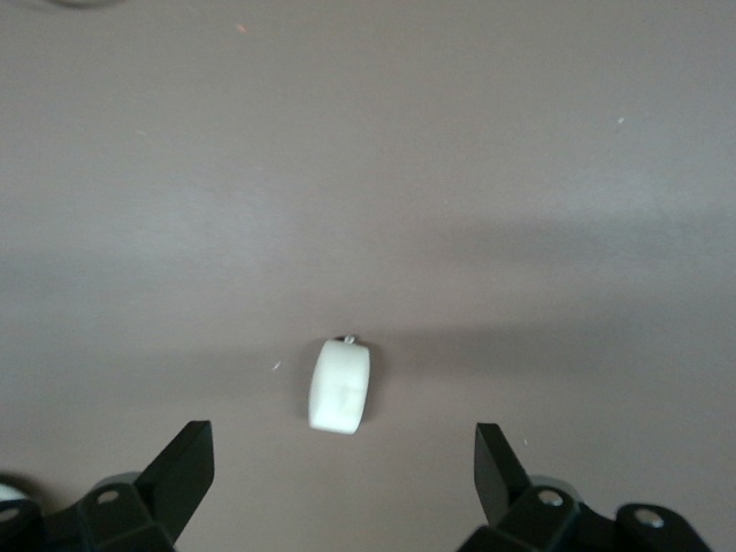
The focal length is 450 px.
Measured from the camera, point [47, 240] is 33 centimetres away.
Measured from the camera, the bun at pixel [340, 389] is 30 centimetres away.
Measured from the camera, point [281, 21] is 31 centimetres away.
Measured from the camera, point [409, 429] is 33 centimetres away.
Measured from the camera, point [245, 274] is 33 centimetres away.
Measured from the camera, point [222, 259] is 33 centimetres away.
